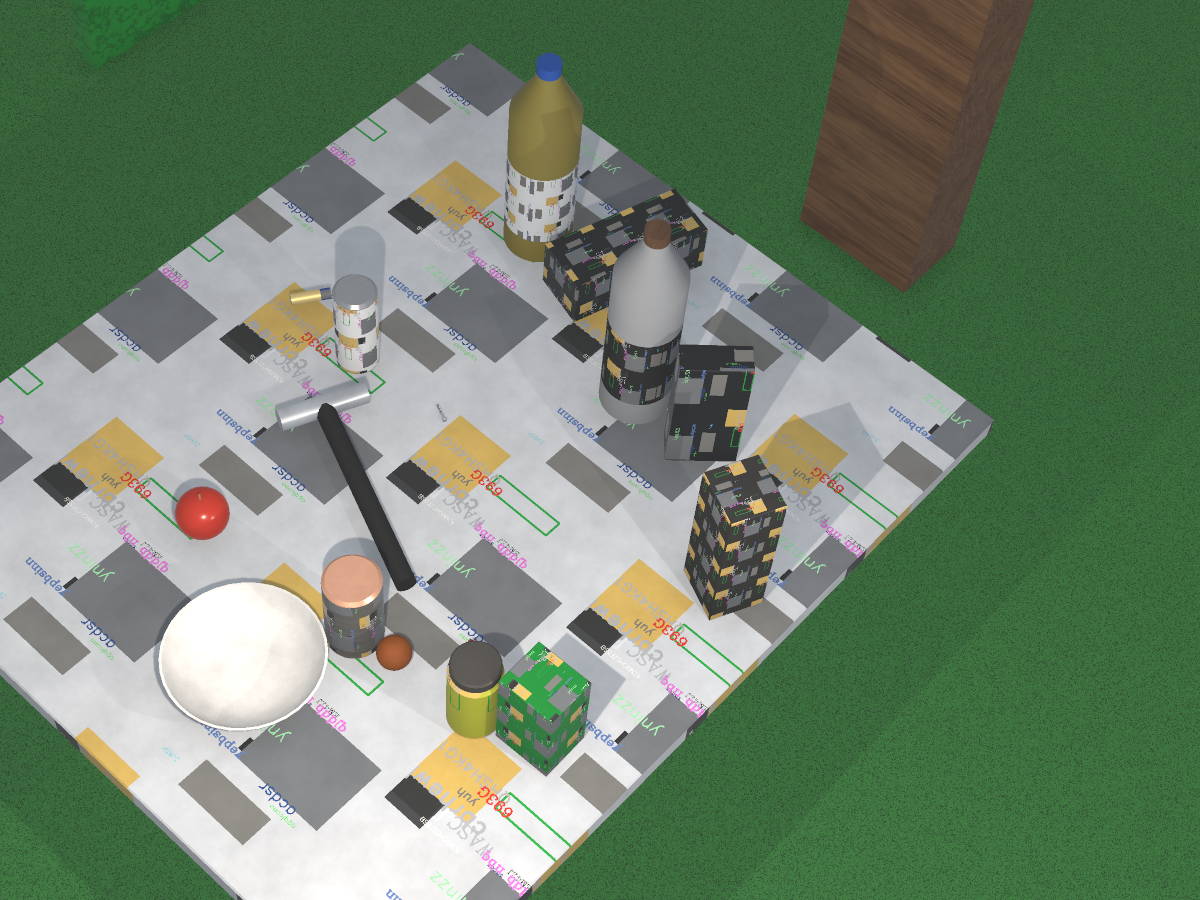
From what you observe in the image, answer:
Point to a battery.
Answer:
(310,296)

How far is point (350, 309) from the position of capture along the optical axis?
2.415 metres

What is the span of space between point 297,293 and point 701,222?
50.8cm

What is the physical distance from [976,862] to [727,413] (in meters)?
1.148

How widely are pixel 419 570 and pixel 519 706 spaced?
0.900 feet

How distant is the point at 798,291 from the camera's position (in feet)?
8.670

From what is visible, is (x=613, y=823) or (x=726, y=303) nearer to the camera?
(x=726, y=303)

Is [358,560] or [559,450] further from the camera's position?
[559,450]

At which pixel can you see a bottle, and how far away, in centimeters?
(542, 161), 248.3 centimeters

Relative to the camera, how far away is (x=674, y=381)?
2.392 metres

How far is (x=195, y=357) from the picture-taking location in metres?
2.522

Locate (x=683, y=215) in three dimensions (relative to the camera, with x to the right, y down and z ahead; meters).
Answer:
(0.104, -0.293, 2.605)

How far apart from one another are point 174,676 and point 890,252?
192.4 centimetres

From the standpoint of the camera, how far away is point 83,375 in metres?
2.496

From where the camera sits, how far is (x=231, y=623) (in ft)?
7.581

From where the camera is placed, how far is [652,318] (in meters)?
2.338

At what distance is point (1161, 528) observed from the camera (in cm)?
359.2

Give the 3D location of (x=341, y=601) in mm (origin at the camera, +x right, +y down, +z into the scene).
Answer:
(-274, 160, 2209)

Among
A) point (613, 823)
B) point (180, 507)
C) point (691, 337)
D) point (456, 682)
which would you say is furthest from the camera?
point (613, 823)
